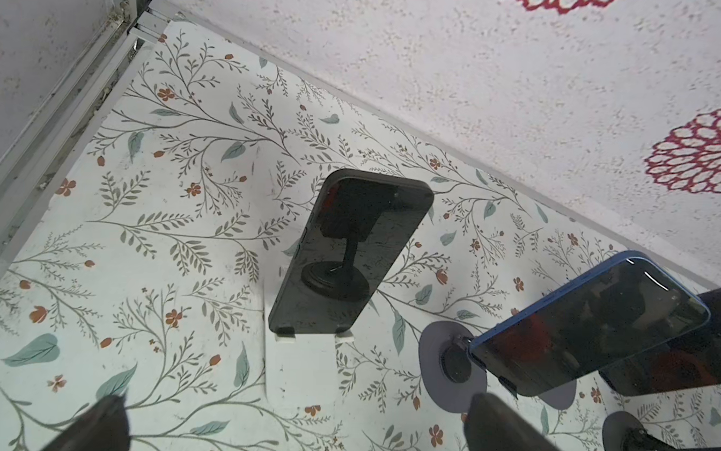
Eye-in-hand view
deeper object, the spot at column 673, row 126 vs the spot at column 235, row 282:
The spot at column 673, row 126
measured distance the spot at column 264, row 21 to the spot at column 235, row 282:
286 millimeters
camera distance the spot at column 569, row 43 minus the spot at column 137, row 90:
69 millimeters
